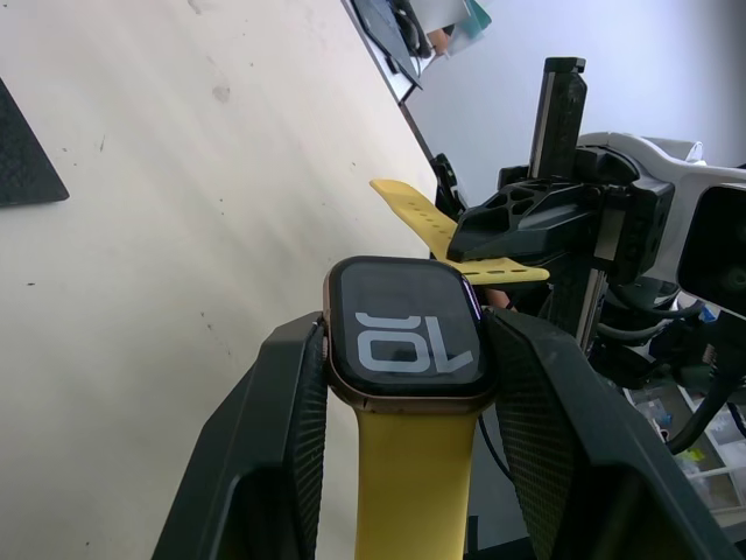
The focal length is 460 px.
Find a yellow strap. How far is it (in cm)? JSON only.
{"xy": [415, 457], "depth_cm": 9.0}
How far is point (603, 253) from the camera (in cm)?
16.6
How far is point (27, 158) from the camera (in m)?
0.131
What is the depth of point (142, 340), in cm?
14.3
